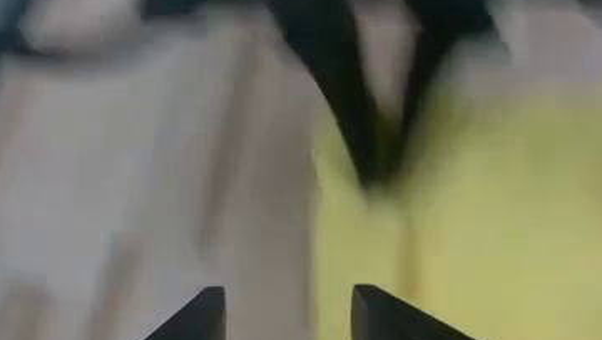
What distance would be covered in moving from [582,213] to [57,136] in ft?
0.800

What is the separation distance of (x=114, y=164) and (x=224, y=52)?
8.4 cm

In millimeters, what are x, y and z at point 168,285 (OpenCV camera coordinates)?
(-57, 49, 225)

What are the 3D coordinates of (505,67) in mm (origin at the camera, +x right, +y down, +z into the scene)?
(99, -49, 285)

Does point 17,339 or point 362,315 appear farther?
point 17,339

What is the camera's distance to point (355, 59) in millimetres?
228

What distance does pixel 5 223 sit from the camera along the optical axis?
0.239 m

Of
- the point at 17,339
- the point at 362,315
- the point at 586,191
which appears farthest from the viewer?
the point at 586,191

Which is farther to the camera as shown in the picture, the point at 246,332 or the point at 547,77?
the point at 547,77

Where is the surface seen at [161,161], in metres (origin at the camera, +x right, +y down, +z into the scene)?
(-0.067, -0.004, 0.256)

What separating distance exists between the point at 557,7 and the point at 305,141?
15.4 cm

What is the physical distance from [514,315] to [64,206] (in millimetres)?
200

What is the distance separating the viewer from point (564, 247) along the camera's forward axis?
0.237 m

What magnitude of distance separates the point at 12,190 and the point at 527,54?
0.262 meters

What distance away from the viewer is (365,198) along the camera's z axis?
0.247m

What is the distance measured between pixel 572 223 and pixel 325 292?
0.109m

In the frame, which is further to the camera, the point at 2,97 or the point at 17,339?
the point at 2,97

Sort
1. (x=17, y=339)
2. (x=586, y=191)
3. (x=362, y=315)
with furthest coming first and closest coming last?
1. (x=586, y=191)
2. (x=17, y=339)
3. (x=362, y=315)

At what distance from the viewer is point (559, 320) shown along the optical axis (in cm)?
22.2

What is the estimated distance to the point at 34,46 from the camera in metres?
0.293

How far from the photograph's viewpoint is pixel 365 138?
247 mm

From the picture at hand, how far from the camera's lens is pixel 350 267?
0.757 ft

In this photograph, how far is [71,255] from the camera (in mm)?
231
